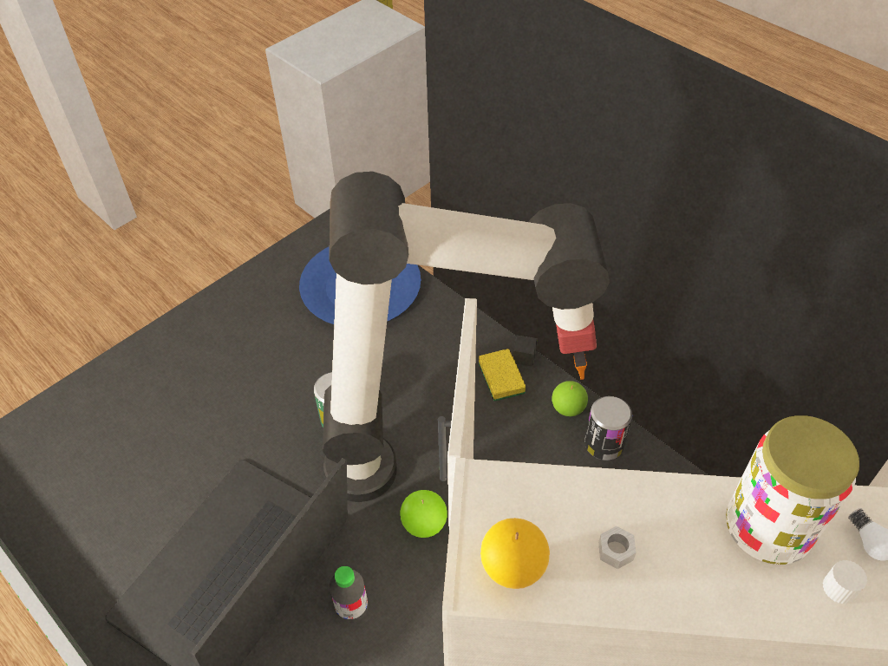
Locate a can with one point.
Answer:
[608,427]

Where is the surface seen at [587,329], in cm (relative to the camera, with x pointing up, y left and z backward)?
(0.5, -21.4, -129.3)

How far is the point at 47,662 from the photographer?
2.02m

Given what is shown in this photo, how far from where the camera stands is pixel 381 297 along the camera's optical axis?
3.940 ft

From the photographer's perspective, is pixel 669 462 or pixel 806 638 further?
pixel 669 462

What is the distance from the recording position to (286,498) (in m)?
1.56

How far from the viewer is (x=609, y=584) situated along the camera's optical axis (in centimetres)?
82.1

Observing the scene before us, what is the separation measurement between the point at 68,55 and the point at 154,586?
1.71 m

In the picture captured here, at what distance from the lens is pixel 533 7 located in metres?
1.70

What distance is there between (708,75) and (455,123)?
0.74m

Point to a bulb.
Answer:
[871, 535]

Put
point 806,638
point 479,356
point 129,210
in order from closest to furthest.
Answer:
point 806,638 → point 479,356 → point 129,210

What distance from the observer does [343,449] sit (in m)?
1.45

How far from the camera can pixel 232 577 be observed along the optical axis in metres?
1.47

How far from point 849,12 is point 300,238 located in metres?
2.66

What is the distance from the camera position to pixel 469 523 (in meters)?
0.86

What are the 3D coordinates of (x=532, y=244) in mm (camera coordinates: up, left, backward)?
(119, -119, -1160)

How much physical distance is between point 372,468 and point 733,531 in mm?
819
